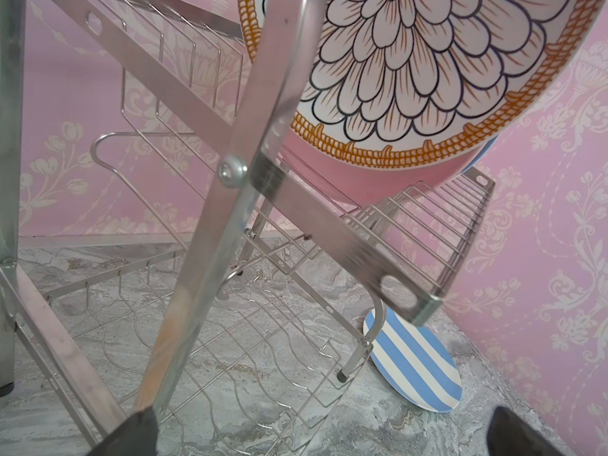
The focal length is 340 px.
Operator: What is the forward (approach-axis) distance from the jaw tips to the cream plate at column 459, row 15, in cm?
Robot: 16.7 centimetres more.
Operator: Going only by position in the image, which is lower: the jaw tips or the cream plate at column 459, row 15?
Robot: In the image, the jaw tips appear lower than the cream plate at column 459, row 15.
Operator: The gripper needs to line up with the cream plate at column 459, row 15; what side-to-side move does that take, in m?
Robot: 0.080 metres to the right, approximately.
